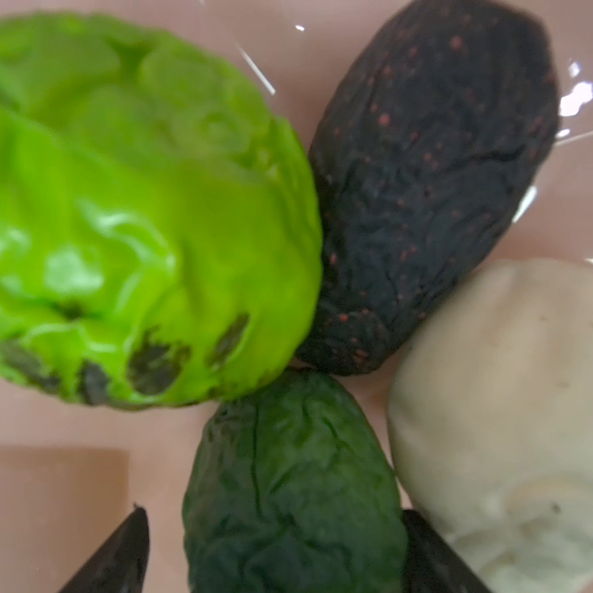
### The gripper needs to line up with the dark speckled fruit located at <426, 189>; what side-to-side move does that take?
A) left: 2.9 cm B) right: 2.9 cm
B)

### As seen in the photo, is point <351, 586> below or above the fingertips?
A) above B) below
B)

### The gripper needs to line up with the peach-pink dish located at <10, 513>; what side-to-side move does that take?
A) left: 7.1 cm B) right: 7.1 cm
A)

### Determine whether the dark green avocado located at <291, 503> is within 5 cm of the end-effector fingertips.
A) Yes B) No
A)

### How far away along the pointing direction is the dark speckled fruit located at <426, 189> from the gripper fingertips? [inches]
0.4 in

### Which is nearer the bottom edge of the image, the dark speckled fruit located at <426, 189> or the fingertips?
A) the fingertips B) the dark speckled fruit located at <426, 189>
A)

